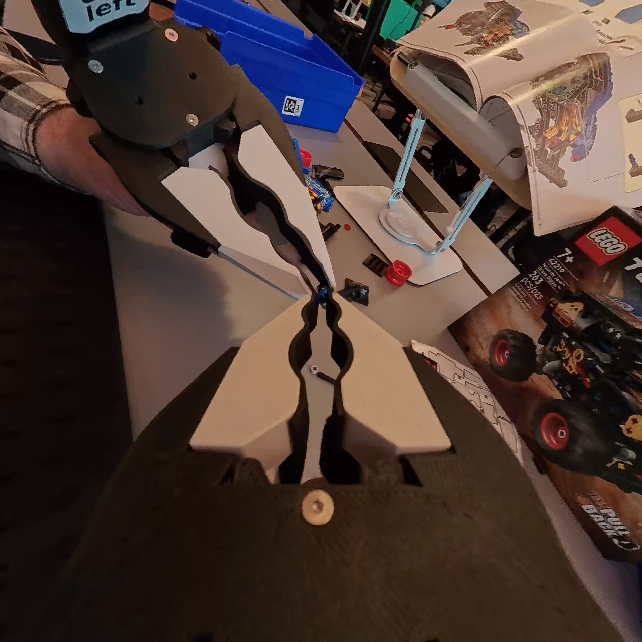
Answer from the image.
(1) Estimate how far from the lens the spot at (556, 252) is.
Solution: 25.5cm.
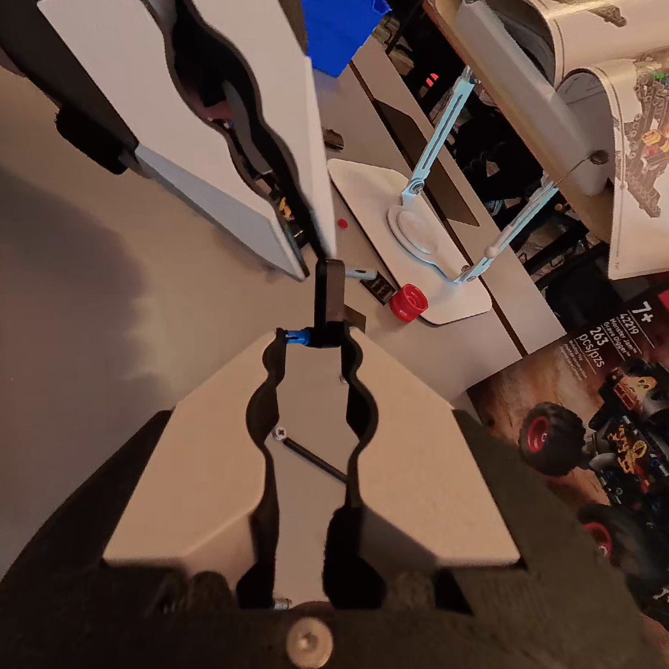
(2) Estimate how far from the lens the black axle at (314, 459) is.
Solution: 23.5cm.
